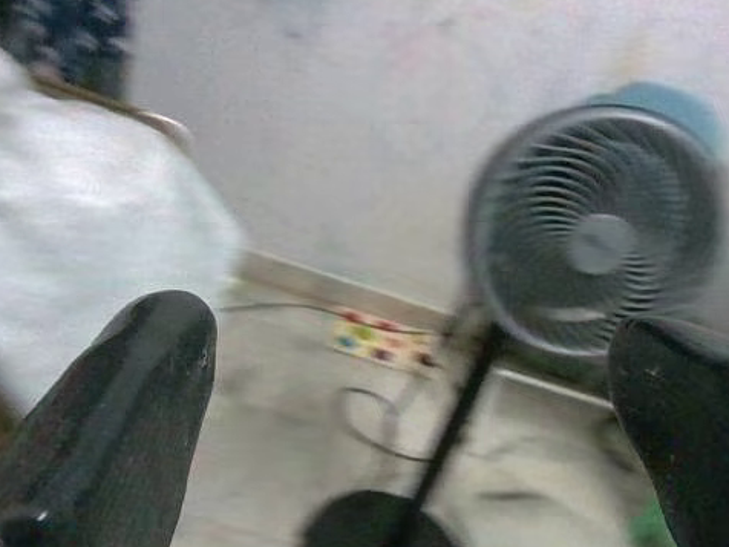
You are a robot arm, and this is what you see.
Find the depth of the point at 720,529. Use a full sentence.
Looking through the camera, the point at 720,529 is about 7.0cm away.
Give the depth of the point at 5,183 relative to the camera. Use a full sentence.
The camera sees the point at 5,183 at a depth of 26.6cm.
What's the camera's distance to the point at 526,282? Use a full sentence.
The point at 526,282 has a depth from the camera of 64.3cm.
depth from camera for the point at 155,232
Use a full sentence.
The scene depth at the point at 155,232 is 33.0cm.
